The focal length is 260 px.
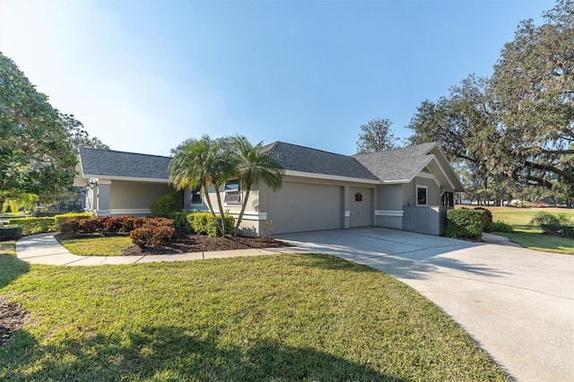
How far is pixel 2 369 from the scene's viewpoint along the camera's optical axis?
261 centimetres

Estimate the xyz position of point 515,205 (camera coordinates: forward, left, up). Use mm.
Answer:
(59094, -52321, -3392)

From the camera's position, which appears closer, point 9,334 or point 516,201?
point 9,334

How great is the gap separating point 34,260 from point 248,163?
653 cm

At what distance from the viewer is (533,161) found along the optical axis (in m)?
17.6

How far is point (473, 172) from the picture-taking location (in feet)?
76.6

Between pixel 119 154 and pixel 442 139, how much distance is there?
960 inches

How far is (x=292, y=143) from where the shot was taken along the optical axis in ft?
49.3

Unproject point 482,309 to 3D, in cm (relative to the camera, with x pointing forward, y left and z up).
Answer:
(420, -319, -193)

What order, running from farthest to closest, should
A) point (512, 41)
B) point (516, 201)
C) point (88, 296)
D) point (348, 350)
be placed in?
point (516, 201) > point (512, 41) > point (88, 296) > point (348, 350)

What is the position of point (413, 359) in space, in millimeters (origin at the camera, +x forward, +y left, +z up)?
(2877, -1416, -1877)

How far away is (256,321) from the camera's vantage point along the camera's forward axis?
359cm

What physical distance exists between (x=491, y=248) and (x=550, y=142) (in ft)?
35.6

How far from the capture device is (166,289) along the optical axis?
4699 millimetres

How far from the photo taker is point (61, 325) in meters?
3.43

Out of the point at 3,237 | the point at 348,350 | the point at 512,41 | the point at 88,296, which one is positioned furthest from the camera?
the point at 512,41

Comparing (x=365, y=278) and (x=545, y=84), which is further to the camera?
(x=545, y=84)

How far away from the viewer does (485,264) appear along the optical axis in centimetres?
724

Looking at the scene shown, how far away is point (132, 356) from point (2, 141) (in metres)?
3.15

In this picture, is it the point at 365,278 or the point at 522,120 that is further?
the point at 522,120

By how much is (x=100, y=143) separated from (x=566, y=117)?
49.3 m

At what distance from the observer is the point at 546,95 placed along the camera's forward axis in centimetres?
1377

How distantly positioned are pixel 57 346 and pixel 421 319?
4.71 meters
